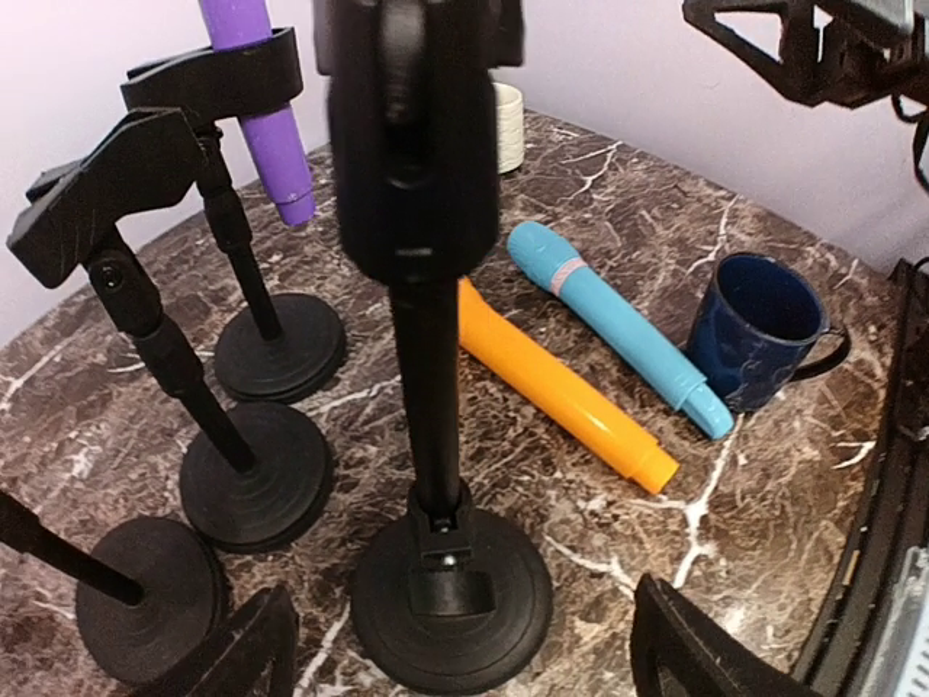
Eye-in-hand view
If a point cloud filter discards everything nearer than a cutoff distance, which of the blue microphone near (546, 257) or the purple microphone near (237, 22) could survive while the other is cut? The blue microphone.
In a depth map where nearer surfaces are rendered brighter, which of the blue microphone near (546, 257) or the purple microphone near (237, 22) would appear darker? The blue microphone.
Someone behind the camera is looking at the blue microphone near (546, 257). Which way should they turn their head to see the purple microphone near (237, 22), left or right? Left.
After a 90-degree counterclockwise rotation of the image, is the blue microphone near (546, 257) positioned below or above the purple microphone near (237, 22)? Above.
